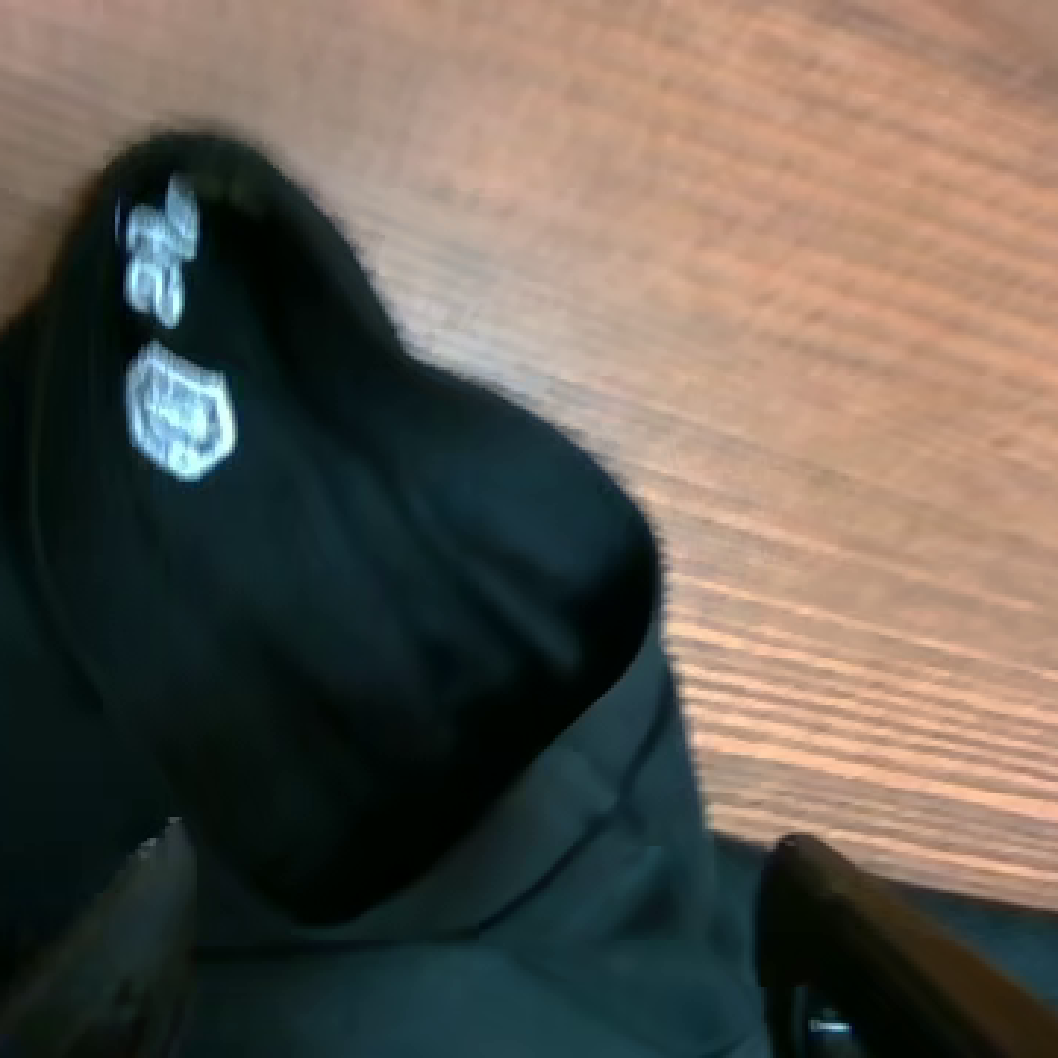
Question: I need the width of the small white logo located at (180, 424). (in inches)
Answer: 0.7 inches.

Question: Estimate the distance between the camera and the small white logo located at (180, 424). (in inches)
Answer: 5.7 inches.

